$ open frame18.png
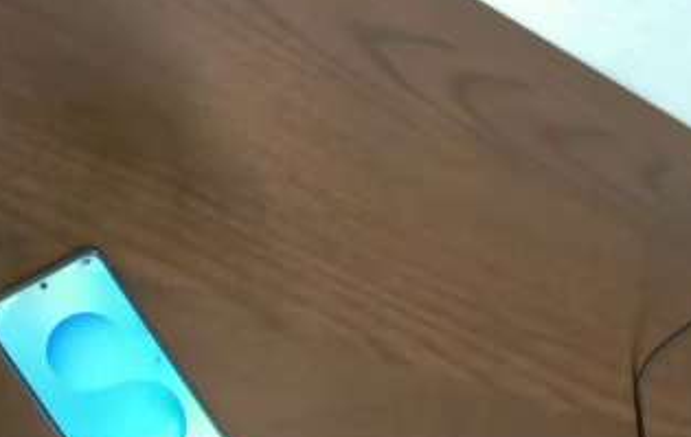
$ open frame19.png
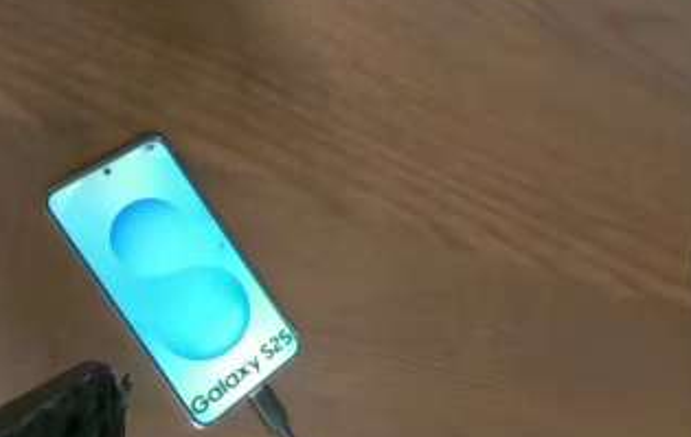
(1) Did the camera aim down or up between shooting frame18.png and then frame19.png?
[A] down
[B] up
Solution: [A] down
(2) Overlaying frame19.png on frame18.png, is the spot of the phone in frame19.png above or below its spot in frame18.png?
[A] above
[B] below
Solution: [A] above
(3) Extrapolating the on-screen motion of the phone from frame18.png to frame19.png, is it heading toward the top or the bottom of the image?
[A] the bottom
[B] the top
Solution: [B] the top
